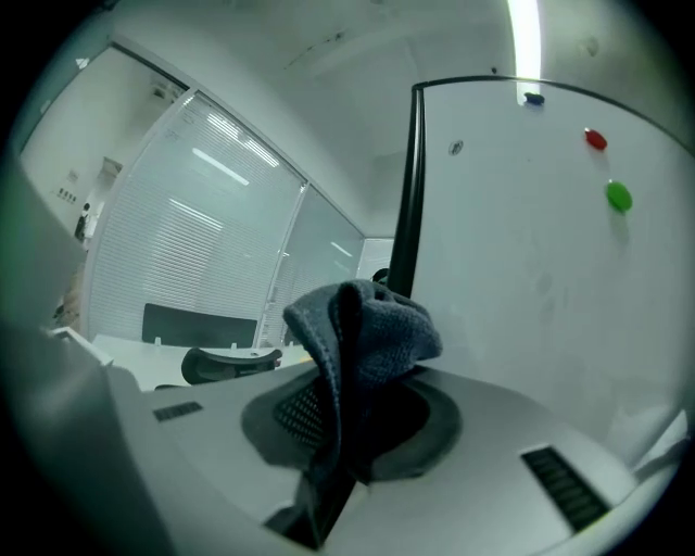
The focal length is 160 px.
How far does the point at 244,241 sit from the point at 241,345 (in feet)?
2.698

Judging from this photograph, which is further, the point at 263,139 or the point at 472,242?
the point at 263,139

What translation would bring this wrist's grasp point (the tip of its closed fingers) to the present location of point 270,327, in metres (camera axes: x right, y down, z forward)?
(-0.733, 0.390, 1.234)

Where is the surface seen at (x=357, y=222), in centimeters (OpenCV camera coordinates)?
(5.9, -80.1, 227.5)

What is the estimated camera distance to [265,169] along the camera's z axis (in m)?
1.105

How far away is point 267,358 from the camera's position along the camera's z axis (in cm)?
46.6

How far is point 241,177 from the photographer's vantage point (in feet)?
3.173

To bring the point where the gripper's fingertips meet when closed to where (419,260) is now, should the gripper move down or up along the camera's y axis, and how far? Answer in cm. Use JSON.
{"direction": "up", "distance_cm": 6.6}

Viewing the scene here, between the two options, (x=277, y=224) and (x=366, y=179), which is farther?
(x=366, y=179)

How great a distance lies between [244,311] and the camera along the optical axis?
1.139m

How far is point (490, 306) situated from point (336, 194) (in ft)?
6.670

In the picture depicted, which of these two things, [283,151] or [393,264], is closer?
[393,264]

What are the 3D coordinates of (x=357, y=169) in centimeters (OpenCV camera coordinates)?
(5.8, -154.4, 209.3)

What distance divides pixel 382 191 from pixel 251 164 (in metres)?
1.973

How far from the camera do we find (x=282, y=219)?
4.376 feet

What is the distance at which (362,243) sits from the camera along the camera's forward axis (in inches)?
97.07

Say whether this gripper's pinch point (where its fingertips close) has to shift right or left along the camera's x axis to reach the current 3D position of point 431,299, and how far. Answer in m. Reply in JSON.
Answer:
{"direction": "right", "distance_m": 0.060}

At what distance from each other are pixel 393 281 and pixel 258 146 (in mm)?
1594

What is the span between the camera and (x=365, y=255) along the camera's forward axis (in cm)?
245.9

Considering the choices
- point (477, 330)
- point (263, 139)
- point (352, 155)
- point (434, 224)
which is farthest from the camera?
point (352, 155)

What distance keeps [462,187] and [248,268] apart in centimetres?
136.7

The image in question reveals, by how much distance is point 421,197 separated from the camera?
127 millimetres

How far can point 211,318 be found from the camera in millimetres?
910

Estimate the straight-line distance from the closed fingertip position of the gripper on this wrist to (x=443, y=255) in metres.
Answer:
0.099

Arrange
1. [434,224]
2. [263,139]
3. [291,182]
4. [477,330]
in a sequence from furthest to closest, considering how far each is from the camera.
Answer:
[291,182]
[263,139]
[434,224]
[477,330]

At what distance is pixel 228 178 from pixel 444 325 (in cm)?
144.0

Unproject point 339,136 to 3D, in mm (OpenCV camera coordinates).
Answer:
(-180, -1779, 1676)
